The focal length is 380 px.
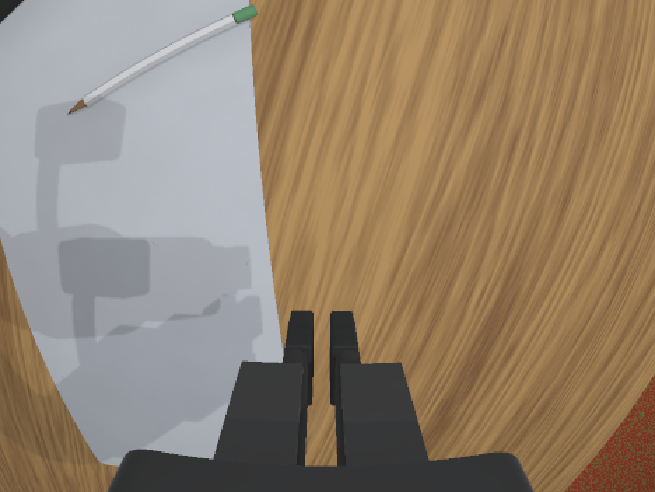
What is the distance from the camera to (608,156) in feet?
0.716

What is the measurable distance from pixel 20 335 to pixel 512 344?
400 millimetres

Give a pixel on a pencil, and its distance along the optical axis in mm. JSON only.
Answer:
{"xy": [165, 53], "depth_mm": 175}

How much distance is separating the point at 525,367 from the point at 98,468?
0.420 metres

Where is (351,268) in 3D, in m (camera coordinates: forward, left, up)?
(0.233, -0.015, -0.014)

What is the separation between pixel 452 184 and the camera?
0.219 meters

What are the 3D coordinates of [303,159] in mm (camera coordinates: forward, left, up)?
(209, 14, 49)

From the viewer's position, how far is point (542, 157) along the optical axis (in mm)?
216

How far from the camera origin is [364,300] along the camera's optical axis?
0.793 ft

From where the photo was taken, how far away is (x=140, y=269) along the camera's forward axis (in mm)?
224

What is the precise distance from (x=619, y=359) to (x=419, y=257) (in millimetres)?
264

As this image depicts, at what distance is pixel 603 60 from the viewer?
0.636 feet

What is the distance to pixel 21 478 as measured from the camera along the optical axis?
312 mm

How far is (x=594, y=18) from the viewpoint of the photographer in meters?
0.183
